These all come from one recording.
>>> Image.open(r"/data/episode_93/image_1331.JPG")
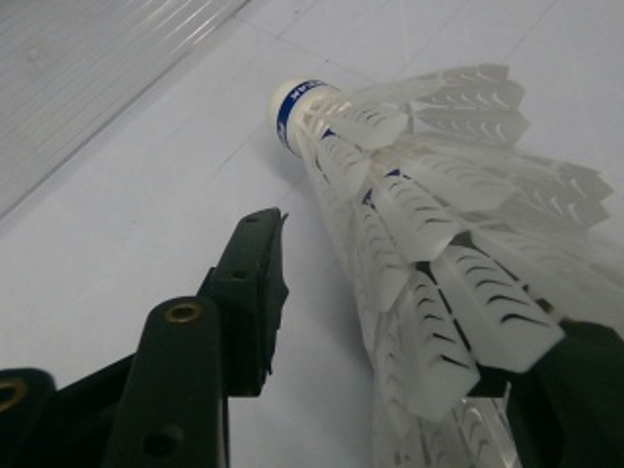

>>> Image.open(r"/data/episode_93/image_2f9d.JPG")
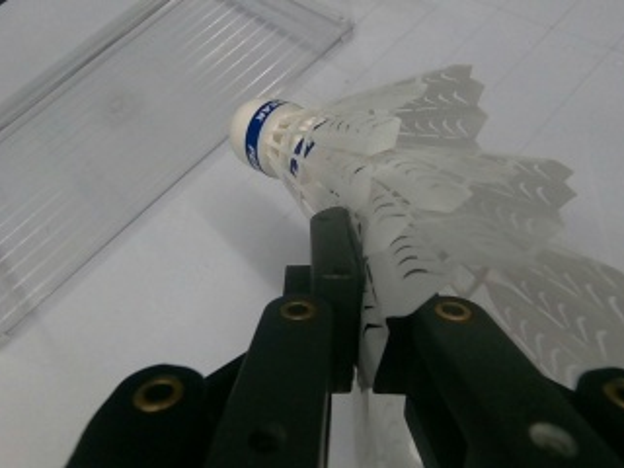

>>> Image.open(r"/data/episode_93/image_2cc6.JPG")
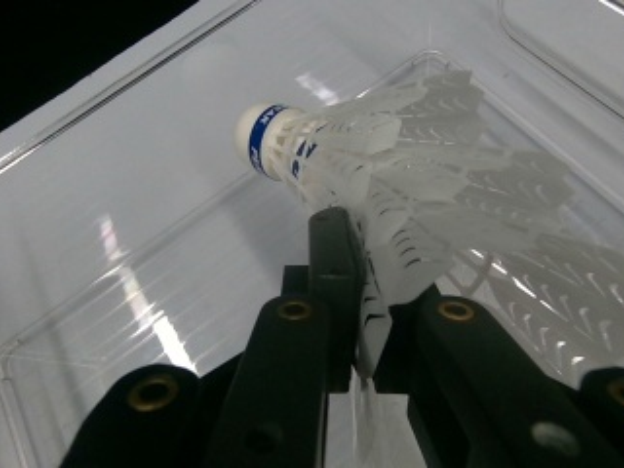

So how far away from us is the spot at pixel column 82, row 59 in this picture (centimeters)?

26.6 cm

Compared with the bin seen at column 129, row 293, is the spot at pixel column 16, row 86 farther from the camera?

yes

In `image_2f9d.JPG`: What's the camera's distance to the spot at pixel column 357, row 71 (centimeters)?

22.6 cm

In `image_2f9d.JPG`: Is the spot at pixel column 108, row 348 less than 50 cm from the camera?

yes

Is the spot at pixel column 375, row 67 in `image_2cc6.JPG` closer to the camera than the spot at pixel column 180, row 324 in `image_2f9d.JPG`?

no

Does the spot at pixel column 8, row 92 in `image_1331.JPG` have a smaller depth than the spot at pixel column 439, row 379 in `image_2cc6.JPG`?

no

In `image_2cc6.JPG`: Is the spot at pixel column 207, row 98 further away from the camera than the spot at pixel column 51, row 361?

yes

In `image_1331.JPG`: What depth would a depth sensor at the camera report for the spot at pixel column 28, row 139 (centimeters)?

19.0 cm

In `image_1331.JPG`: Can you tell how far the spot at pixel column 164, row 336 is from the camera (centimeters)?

6.4 cm

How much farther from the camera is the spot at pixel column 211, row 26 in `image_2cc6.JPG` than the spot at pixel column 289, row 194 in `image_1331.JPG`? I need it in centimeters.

9.8 cm

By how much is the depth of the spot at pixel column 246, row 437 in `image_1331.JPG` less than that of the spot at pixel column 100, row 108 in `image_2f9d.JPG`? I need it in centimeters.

13.7 cm

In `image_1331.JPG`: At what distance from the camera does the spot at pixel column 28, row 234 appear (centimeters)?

16.7 cm

